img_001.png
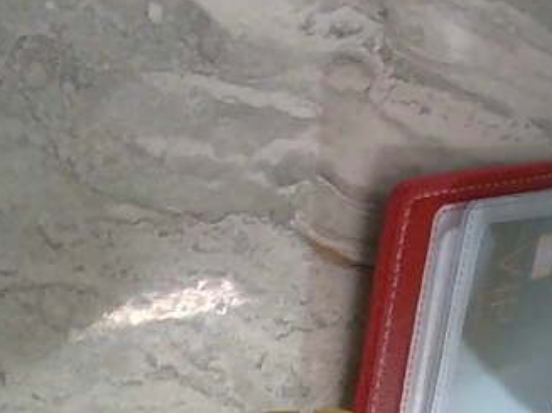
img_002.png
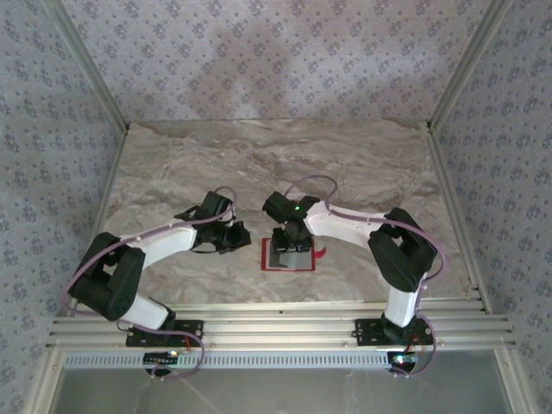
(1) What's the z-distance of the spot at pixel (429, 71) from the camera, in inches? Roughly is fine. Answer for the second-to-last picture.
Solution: ~5 inches
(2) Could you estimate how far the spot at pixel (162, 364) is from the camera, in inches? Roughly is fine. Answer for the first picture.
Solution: ~5 inches
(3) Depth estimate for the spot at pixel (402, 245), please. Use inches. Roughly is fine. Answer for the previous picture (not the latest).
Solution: ~5 inches
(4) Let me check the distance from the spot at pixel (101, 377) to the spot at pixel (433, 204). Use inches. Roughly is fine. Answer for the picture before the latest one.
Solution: ~3 inches
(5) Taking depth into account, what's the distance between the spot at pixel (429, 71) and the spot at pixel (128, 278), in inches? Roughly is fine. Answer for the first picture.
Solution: ~3 inches
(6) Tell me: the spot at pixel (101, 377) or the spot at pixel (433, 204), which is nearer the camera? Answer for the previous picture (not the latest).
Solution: the spot at pixel (101, 377)
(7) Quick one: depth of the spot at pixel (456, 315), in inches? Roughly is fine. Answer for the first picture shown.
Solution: ~6 inches
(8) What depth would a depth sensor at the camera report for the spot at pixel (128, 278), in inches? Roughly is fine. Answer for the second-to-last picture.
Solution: ~4 inches
